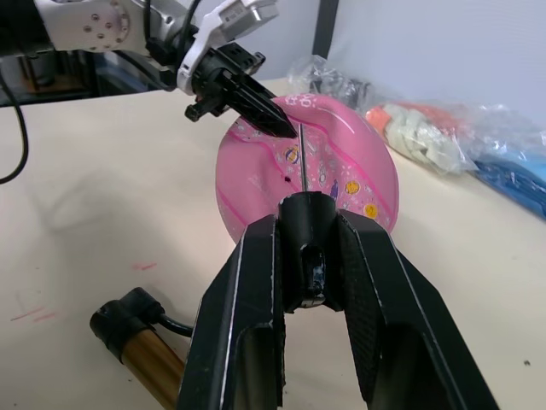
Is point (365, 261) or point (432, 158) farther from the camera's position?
point (432, 158)

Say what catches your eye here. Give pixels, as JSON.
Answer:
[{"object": "needle", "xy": [302, 157]}]

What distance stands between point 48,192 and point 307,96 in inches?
13.23

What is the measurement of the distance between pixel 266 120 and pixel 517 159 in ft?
1.460

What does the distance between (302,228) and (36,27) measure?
1.022 ft

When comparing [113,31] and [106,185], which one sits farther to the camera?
[106,185]

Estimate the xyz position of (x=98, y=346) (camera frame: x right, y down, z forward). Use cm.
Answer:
(-13.4, 11.0, 25.2)

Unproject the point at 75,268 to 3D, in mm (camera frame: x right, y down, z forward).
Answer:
(-187, 62, 311)

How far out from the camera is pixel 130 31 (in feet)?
1.001

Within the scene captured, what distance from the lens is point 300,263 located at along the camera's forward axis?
0.082 m

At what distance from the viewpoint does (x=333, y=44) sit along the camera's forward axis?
1.015 meters

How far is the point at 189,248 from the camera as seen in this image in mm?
349

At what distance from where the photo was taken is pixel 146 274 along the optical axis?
1.032 ft

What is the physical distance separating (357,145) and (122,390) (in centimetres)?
24.8

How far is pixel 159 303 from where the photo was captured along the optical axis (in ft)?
0.876

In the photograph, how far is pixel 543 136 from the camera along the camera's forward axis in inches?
22.37

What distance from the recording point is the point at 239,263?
0.071 m

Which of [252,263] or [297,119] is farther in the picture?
[297,119]
